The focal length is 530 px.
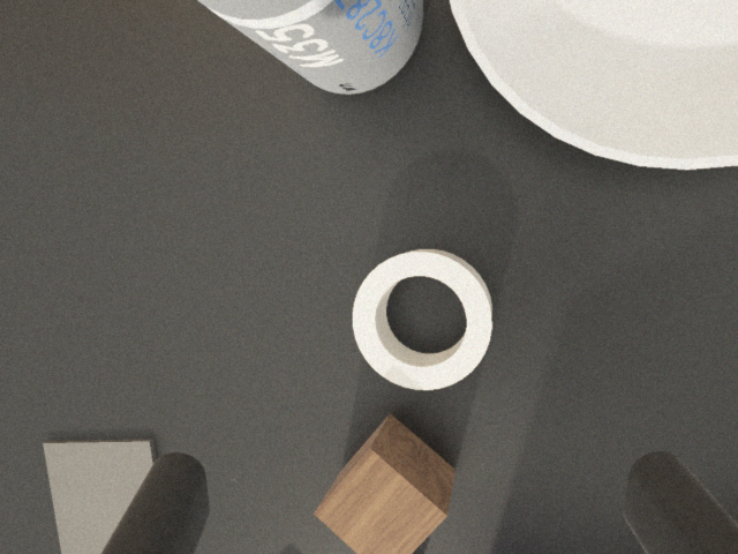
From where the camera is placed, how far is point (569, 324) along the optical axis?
189 mm

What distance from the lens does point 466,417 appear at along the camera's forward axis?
20.1 centimetres

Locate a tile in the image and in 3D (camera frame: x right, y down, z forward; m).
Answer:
(93, 487), at (-0.127, 0.097, 0.244)

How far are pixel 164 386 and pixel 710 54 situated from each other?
23.9 centimetres

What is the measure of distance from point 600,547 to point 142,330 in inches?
8.00

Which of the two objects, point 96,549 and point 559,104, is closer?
point 559,104

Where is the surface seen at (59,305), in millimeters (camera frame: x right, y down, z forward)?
(-142, 13, 242)

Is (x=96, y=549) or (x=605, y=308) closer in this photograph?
(x=605, y=308)

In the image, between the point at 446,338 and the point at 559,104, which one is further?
the point at 446,338

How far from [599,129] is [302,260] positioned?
115mm

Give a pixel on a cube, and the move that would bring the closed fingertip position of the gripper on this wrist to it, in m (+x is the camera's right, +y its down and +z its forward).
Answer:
[389, 493], offset (-0.002, 0.033, 0.078)

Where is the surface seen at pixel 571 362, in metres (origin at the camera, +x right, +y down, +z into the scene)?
(0.073, 0.031, 0.190)

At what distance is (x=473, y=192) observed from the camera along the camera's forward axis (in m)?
0.192

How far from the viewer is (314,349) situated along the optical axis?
21.3 centimetres

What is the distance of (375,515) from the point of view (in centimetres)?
17.9

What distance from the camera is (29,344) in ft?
0.814

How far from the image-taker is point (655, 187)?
6.98 inches

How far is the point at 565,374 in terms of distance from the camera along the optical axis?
7.51 inches

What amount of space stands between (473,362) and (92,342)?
0.562ft
